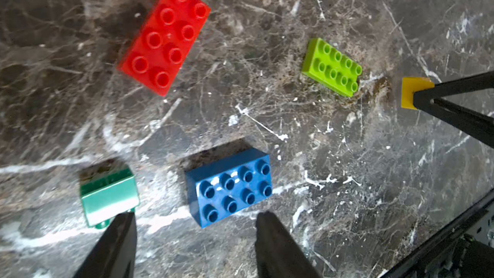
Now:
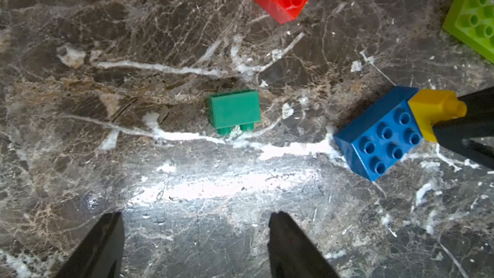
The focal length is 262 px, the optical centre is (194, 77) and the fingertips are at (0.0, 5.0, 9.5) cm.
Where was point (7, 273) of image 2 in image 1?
out of view
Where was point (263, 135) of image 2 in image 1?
[149, 209]
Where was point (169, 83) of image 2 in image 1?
[29, 184]
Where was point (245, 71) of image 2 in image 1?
[122, 149]
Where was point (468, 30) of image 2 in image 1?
[319, 73]
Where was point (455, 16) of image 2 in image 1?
[310, 62]
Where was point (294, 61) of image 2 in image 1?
[174, 128]
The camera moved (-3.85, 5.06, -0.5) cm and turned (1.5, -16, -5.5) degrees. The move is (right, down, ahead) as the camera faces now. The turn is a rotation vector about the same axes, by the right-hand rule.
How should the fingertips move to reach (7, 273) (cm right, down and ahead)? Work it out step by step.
Match in image 1: out of view, so can't triangulate
Depth by eye ≈ 16.4 cm
Right of the camera ≈ -11.8 cm
Down from the camera ≈ 11.6 cm
Offset = (right, down, depth) - fingertips = (-11.8, 11.6, 16.4) - (0.0, 5.0, 9.5) = (-11.8, 6.6, 6.9) cm
If I closed now, would that point be between the fingertips? no
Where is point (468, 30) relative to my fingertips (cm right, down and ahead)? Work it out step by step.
Match in image 1: (319, 73)
Lens distortion: small
Without the rotation = (319, 73) rotated by (-1.5, 16, 5.5) degrees = (425, 98)
Parallax in y = 98 - 30 = 68 px
Pixels from centre = 98 - 77 = 21 px
Depth = (focal length × move down - pixels from centre × move ahead) / parallax = (262 × 5.06 - 21 × (-0.5)) / 68 = (1325.72 - (-10.5)) / 68 = 1336.22 / 68 = 19.7 cm
Right of the camera ≈ 20.7 cm
Down from the camera ≈ -3.4 cm
Offset = (right, down, depth) - fingertips = (20.7, -3.4, 19.7) - (0.0, 5.0, 9.5) = (20.7, -8.4, 10.2) cm
If I closed now, would that point be between the fingertips? no
